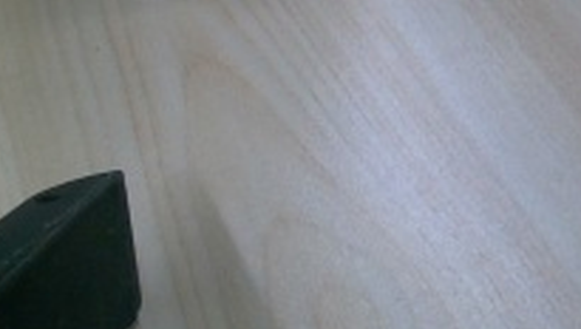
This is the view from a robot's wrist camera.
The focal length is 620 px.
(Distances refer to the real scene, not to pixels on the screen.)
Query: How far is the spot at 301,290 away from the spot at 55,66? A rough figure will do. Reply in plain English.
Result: Measured point to point, the spot at 301,290 and the spot at 55,66 are 7 cm apart.
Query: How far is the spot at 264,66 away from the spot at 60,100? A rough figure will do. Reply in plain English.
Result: Measured point to point, the spot at 264,66 and the spot at 60,100 are 4 cm apart.
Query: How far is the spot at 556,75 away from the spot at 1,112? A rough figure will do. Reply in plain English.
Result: Measured point to point, the spot at 556,75 and the spot at 1,112 are 10 cm apart.
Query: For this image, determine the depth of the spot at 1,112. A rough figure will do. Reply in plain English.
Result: The distance from the camera to the spot at 1,112 is 12 cm.
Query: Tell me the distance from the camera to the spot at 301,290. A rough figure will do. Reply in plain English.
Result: The spot at 301,290 lies at roughly 10 cm from the camera.
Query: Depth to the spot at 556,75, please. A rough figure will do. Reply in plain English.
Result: From where the picture was taken, the spot at 556,75 is about 11 cm away.
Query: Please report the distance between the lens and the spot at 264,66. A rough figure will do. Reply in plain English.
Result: The spot at 264,66 appears at a camera distance of 12 cm.
